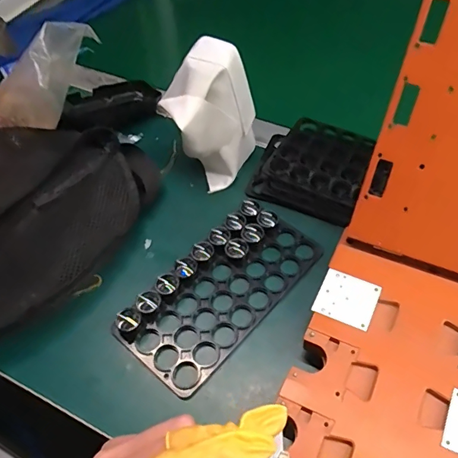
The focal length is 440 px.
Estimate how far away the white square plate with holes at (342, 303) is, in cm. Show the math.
Opposite edges: (320, 288), (375, 309)
Real size ≈ 5.0 cm
Size in the image = √((375 - 320)² + (309 - 288)²) = 59 px
Distance from the camera = focal length × real size / size in the image = 440 × 5.0 / 59 = 37.3 cm
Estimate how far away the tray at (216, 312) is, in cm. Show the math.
Opposite edges: (285, 221), (145, 366)
Real size ≈ 18.8 cm
Size in the image = √((285 - 145)² + (366 - 221)²) = 202 px
Distance from the camera = focal length × real size / size in the image = 440 × 18.8 / 202 = 41.0 cm
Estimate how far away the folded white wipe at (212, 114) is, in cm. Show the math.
Opposite edges: (208, 35), (208, 192)
Real size ≈ 16.4 cm
Size in the image = 192 - 35 = 157 px
Distance from the camera = focal length × real size / size in the image = 440 × 16.4 / 157 = 46.0 cm
